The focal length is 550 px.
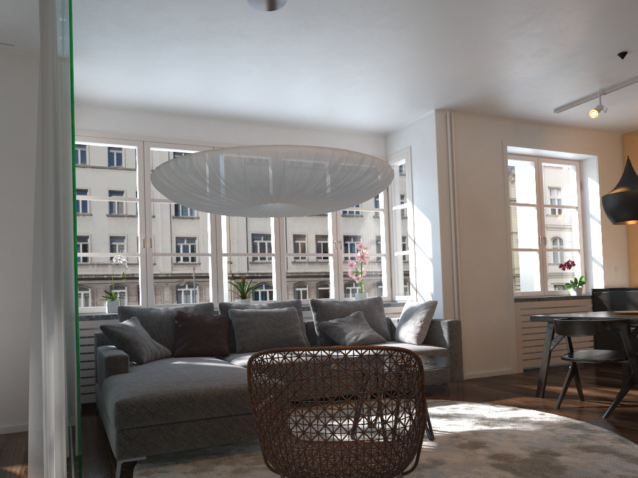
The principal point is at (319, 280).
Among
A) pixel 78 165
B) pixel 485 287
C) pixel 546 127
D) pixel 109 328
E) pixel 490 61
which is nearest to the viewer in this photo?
pixel 109 328

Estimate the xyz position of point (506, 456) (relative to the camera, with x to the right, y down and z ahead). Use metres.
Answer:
(1.01, 0.94, 2.95)

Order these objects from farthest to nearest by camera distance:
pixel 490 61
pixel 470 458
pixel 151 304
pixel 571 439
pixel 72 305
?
pixel 151 304
pixel 490 61
pixel 571 439
pixel 470 458
pixel 72 305

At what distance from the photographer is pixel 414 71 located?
15.4 ft

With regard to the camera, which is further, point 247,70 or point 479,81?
point 479,81

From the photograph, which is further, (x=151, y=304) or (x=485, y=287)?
(x=485, y=287)

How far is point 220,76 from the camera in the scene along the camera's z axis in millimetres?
4642

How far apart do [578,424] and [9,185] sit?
4.29 metres

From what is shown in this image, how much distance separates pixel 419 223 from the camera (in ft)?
19.5

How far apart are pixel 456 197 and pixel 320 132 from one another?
1682 millimetres

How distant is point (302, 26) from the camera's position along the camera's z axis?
3.84m

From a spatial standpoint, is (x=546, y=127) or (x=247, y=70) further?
(x=546, y=127)

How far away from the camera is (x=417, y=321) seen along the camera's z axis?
510cm

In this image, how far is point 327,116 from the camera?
227 inches

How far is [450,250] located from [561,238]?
157 ft

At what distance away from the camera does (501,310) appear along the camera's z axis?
19.4 feet

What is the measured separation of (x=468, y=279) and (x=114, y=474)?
4.02 meters

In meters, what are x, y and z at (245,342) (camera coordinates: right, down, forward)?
(-0.64, 0.53, 4.77)

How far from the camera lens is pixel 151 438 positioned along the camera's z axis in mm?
2875

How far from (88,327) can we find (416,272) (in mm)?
3338

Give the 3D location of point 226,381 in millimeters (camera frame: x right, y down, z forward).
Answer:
(-536, 584, 3190)

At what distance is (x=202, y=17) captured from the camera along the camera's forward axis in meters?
3.67

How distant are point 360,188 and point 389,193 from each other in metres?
3.43
